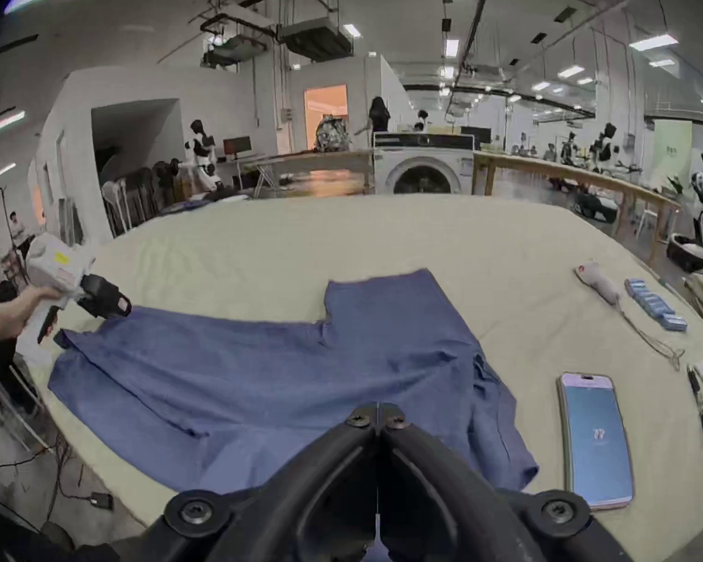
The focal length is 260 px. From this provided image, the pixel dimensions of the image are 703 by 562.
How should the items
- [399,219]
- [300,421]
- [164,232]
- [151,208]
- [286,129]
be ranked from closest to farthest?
[300,421] < [399,219] < [164,232] < [151,208] < [286,129]

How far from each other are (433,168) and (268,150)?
566.8 centimetres

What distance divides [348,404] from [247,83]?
746.5cm

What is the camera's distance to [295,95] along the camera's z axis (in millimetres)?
5625

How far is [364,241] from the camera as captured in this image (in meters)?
0.585

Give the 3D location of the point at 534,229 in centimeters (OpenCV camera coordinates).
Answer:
(51.0, -15.1, 60.7)

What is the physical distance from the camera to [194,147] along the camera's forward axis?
322.1 centimetres

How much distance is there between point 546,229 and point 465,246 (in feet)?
1.115

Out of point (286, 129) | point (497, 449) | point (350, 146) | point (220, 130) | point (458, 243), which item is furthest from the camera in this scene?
point (286, 129)

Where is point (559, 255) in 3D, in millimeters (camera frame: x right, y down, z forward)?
(465, -64, 462)

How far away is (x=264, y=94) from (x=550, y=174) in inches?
255.06

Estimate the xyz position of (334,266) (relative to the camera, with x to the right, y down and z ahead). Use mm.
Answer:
(-32, -26, 487)

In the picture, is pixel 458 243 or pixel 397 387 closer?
pixel 397 387

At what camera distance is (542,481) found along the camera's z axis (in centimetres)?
12.9

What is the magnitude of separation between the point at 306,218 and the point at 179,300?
1.559 ft

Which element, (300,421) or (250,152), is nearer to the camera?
(300,421)

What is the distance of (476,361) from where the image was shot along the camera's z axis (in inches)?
9.48

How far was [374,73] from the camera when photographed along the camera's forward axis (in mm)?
4986

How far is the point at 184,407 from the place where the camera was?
0.736 feet

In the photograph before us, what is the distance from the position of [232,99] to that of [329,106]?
2420 millimetres

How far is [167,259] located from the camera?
2.009 ft

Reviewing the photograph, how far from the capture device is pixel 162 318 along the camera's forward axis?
377 millimetres

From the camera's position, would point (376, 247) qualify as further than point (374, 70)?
No
